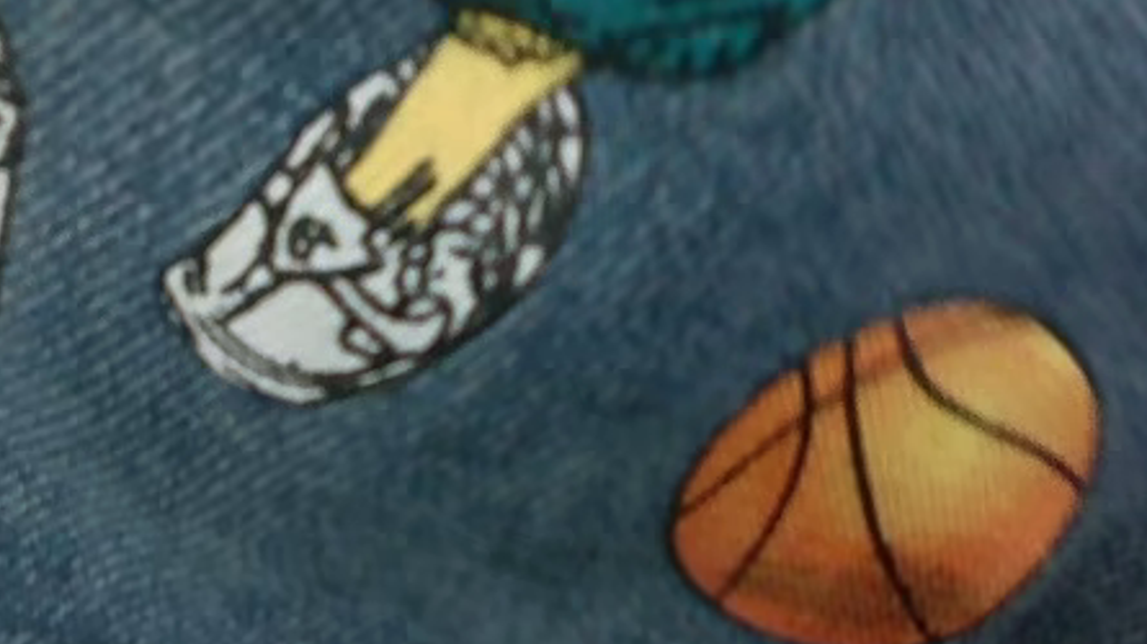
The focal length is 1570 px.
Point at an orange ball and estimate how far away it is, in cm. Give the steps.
Location: (890, 490)
Edge pixels: (752, 627), (1048, 331)
Span in pixels = √((1048 - 752)² + (627 - 331)²) = 419 px
True span ≈ 2.8 cm
Depth = focal length · true span / span in pixels = 1570 · 2.8 / 419 = 10.5 cm
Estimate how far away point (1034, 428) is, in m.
0.106
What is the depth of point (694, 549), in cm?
10.9
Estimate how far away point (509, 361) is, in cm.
9.9
